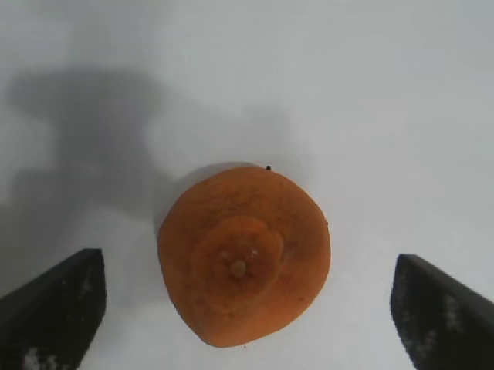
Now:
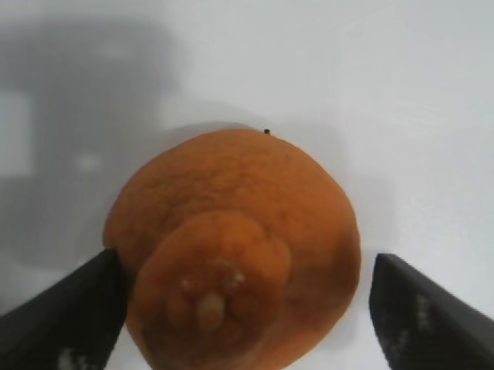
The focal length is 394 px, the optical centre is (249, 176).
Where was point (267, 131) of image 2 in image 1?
[268, 167]
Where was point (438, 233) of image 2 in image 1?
[391, 241]
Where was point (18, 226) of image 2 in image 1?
[91, 234]
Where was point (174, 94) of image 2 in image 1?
[204, 141]
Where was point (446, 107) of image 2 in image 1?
[395, 152]
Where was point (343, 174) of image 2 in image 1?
[323, 199]
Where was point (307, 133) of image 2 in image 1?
[298, 170]
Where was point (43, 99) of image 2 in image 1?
[111, 144]
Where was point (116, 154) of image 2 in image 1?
[162, 183]
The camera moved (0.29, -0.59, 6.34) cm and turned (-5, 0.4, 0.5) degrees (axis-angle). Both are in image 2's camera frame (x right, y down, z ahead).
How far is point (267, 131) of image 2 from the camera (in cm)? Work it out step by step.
Match in image 1: (268, 167)
Lens distortion: small
Without the rotation = (268, 167) rotated by (5, -0.4, -0.5) degrees = (265, 132)
Disparity in x = 265 - 267 = -2 px, too small to triangulate
Estimated depth ≈ 15.3 cm
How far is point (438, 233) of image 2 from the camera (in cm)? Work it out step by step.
Match in image 1: (391, 241)
Lens distortion: small
Without the rotation = (391, 241) rotated by (5, -0.4, -0.5) degrees = (387, 205)
Disparity in x = 387 - 438 = -51 px
Pixels from centre = 387 - 249 = 138 px
Depth = (focal length * move right - pixels from centre * move ahead) / disparity = (394 * 0.29 - 138 * 6.34) / (-51) = (114.26 - 874.92) / (-51) = -760.66 / (-51) = 14.9 cm
